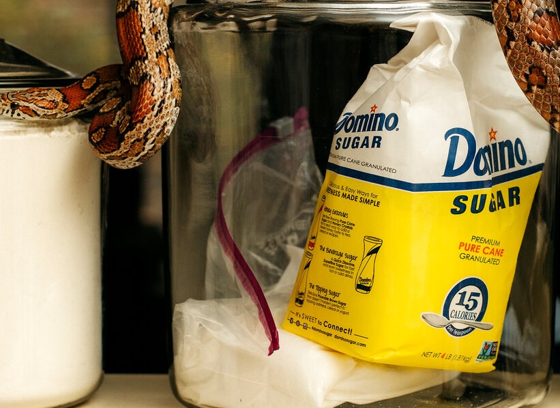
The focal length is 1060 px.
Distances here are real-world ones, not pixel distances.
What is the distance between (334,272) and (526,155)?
0.16 metres

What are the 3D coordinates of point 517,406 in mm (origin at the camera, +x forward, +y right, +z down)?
(740, 166, 141)

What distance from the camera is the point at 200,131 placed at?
0.79 meters

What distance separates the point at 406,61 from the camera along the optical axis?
0.70 metres

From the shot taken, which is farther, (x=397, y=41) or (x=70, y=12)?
(x=70, y=12)

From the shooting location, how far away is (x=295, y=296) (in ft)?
2.34

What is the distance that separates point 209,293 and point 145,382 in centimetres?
14

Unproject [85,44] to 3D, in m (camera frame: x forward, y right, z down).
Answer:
(1.06, -0.19, -0.16)

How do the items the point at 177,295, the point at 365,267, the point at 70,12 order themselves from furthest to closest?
the point at 70,12 > the point at 177,295 > the point at 365,267

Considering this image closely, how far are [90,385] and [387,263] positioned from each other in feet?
0.86

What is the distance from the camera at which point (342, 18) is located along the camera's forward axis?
2.45 feet

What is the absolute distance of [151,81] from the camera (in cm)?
73

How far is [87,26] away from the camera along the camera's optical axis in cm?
106

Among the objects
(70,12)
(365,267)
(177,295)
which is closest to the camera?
(365,267)

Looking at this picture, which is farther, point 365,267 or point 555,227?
point 555,227

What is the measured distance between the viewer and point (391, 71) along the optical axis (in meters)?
0.69

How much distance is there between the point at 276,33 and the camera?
78cm

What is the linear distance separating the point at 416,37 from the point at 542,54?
8 cm

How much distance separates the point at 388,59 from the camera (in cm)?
76

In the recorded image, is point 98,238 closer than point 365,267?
No

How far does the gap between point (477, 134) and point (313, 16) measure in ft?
0.50

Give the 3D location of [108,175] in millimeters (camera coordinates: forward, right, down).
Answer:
(832, -129, -23)
